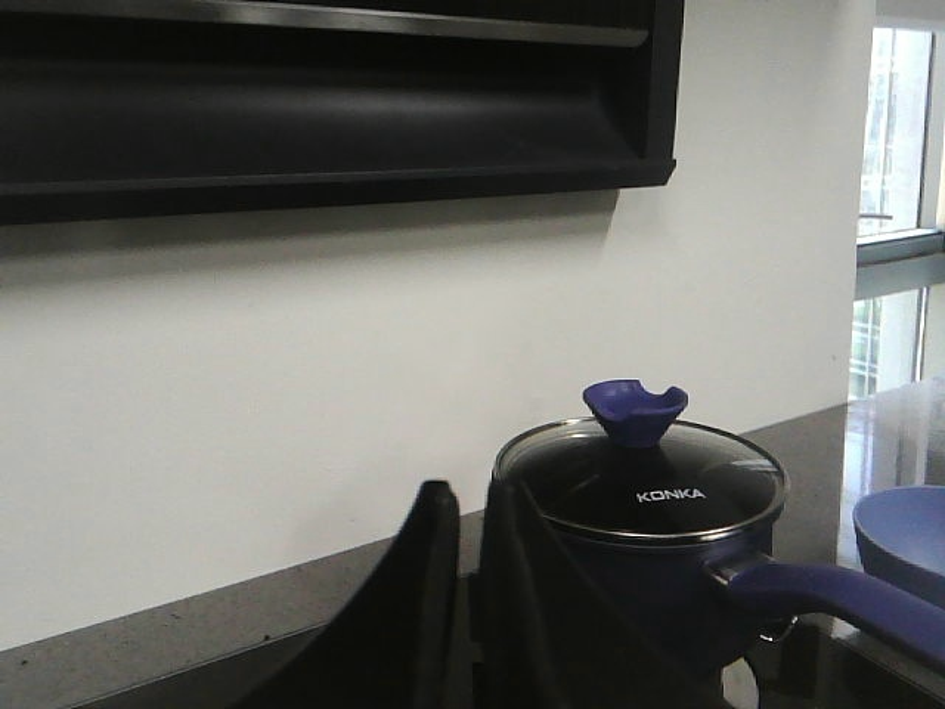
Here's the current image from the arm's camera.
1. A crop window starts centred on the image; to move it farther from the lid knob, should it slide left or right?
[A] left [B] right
[A]
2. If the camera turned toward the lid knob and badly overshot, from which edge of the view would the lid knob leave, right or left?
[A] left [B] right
[A]
